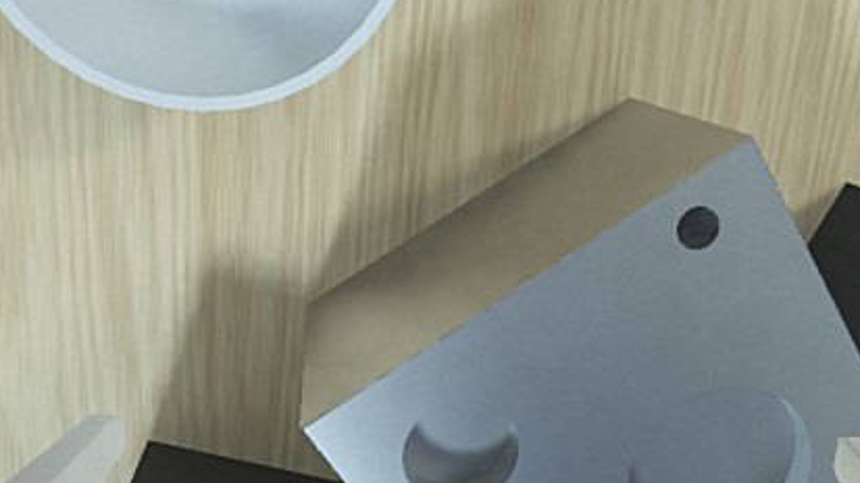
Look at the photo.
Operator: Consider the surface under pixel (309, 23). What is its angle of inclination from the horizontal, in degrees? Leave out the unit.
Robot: 47
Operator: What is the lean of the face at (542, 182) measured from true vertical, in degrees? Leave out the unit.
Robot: 0
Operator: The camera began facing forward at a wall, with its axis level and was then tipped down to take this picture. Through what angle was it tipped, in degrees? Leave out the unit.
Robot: 72
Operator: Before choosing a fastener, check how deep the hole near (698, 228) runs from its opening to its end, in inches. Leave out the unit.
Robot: 0.5
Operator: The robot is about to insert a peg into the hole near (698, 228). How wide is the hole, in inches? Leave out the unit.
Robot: 0.4
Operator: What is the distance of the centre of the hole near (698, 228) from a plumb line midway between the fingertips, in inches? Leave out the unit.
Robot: 2.2
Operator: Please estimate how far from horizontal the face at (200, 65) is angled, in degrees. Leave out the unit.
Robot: 51
